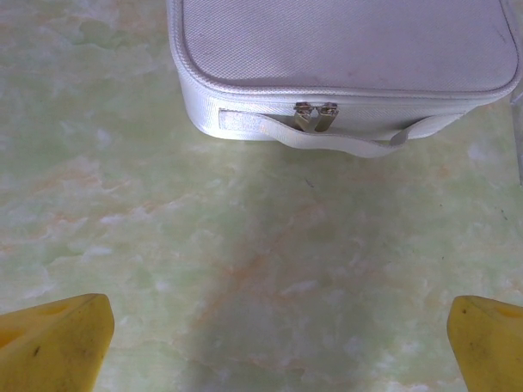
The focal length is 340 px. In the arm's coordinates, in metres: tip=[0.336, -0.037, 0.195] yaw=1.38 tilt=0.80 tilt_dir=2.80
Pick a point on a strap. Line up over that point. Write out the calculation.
Strap: at (232, 120)
Spot straight below the gripper: (244, 285)
Offset right in the picture ≈ -0.017 m
Offset up in the picture ≈ 0.117 m
Picture right, in the arm's axes = (cos(yaw), sin(yaw)) = (cos(1.38), sin(1.38)) = (0.190, 0.982)
Picture up, in the arm's axes = (-sin(yaw), cos(yaw)) = (-0.982, 0.190)
Move = offset right * picture right + offset up * picture up = -0.017 * (0.190, 0.982) + 0.117 * (-0.982, 0.190) = (-0.118, 0.006) m
Goal = tip + move = (0.336, -0.037) + (-0.118, 0.006) = (0.218, -0.031) m
Distance to move = sqrt((-0.118)^2 + 0.006^2) = 0.118 m
Already lined up (within 0.02 m)? 0.118 >= 0.02, so no
